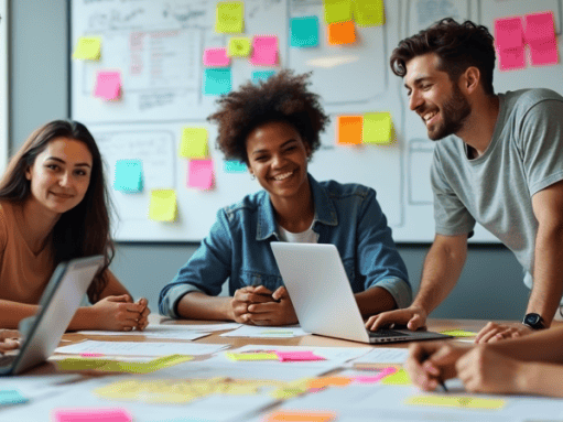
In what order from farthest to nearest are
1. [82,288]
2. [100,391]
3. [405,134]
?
[405,134] → [82,288] → [100,391]

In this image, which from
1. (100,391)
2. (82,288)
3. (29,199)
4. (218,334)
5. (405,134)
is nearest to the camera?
(100,391)

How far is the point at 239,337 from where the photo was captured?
230 centimetres

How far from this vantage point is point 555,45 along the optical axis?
12.5 ft

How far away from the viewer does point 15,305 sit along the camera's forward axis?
8.42 ft

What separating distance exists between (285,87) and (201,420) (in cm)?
185

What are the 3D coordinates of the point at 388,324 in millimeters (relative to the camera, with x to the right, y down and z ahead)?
(236, 251, 2338)

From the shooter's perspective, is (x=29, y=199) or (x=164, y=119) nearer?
(x=29, y=199)

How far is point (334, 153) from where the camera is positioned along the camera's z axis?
4.02 m

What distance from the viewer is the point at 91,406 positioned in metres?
1.47

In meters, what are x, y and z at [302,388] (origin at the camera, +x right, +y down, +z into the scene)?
(0.03, 0.27, 1.62)

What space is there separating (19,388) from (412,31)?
8.76 feet

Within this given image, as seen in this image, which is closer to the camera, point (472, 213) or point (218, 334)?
point (218, 334)

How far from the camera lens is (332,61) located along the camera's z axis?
4.01 m

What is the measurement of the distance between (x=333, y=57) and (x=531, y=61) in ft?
2.42

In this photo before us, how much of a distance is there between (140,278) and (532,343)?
8.78 feet

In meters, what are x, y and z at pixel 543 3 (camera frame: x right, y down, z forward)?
(0.96, -0.76, 3.84)

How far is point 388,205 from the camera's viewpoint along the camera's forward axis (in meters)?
3.98

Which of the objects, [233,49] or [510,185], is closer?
[510,185]

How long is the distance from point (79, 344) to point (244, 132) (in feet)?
3.40

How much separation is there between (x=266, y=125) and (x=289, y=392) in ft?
4.60

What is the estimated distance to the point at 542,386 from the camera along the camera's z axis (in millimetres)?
1523

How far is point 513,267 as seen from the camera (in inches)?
153
